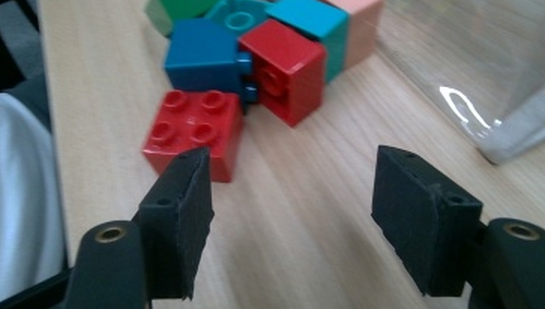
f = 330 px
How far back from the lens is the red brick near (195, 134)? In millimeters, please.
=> It's roughly 122 mm from the lens.
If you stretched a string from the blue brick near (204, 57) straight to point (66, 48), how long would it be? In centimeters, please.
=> Straight line: 11.7 cm.
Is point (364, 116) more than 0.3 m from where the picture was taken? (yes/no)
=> No
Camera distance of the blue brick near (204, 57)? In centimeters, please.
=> Roughly 12.9 cm.
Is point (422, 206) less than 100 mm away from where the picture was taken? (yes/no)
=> Yes
